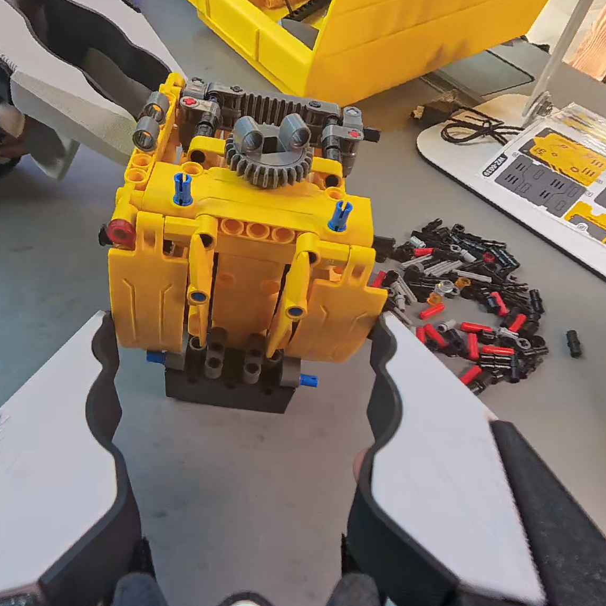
If I'm looking through this camera, how far away is the surface at (359, 67)? Tell me briefly.
Depth: 0.353 m.

I need to know which of the surface at (116, 128) and the surface at (446, 85) is farther from the camera. Answer in a sentence.
The surface at (446, 85) sits farther back.

I'd like the distance from the camera to the surface at (486, 307). Answer in a sentence.
It's 0.267 m away.

